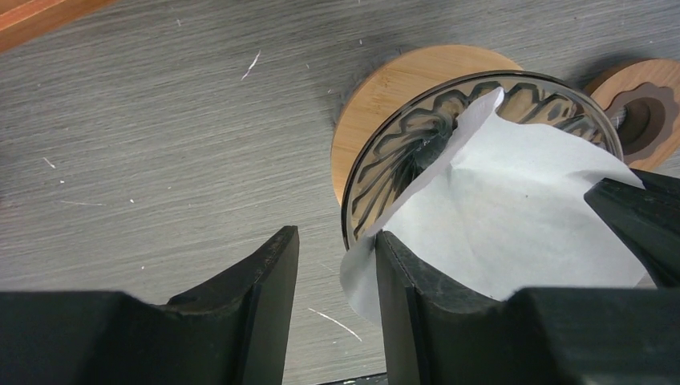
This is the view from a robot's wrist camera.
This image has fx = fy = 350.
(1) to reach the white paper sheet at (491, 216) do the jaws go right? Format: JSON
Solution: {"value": true}
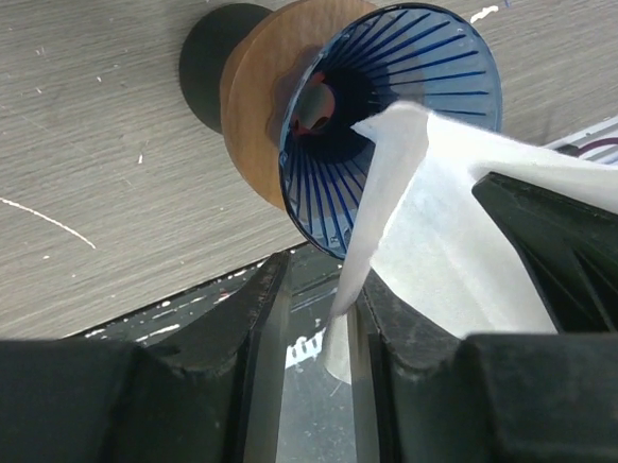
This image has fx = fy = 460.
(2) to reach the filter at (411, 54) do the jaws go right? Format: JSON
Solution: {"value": true}
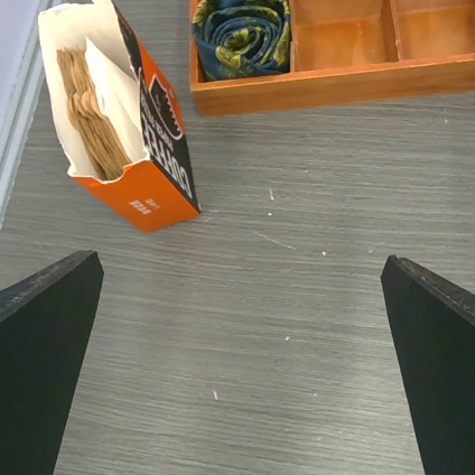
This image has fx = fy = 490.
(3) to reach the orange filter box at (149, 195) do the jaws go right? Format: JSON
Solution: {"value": false}
